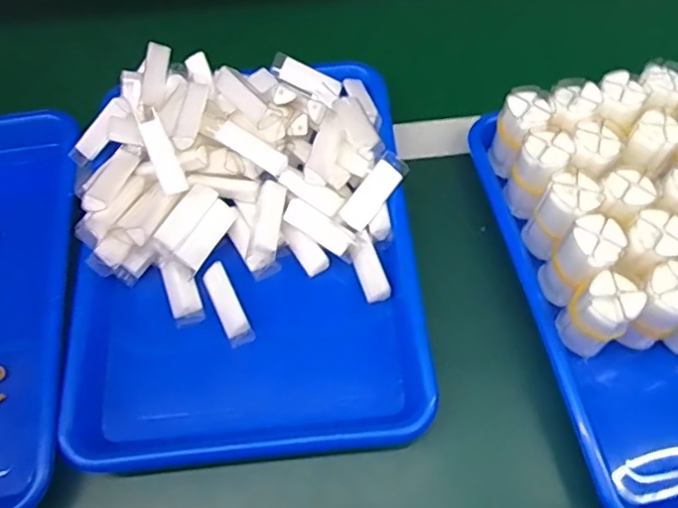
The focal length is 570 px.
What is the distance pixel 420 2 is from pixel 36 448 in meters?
0.60

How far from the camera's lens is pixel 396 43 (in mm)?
695

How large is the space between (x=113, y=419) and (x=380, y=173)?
0.26 metres

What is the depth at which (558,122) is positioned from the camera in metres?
0.42

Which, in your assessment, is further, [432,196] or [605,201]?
[432,196]

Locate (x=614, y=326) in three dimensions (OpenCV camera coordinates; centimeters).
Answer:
(17.2, 4.6, 35.5)

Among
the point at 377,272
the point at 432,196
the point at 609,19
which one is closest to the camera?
the point at 377,272

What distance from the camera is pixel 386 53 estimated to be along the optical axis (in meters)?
0.70

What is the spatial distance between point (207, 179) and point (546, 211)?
25.7 centimetres

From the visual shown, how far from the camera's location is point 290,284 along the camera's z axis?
444 millimetres

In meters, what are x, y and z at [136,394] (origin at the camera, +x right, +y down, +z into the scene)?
(-0.146, 0.101, 0.411)

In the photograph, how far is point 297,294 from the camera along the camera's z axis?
0.44 metres

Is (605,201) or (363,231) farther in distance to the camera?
(363,231)

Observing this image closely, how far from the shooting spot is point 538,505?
41.9 cm

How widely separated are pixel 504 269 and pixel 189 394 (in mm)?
264

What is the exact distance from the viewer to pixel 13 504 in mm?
357

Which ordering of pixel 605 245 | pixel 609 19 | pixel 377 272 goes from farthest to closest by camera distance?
pixel 609 19, pixel 377 272, pixel 605 245

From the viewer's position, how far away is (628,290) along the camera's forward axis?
35.2 centimetres

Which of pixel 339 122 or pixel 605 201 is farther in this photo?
pixel 339 122

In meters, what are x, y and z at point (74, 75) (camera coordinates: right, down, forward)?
(-0.411, -0.278, 0.888)

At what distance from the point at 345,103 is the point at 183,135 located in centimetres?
13.4

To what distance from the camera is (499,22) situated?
67.5cm

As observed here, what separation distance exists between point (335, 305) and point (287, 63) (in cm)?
22.0
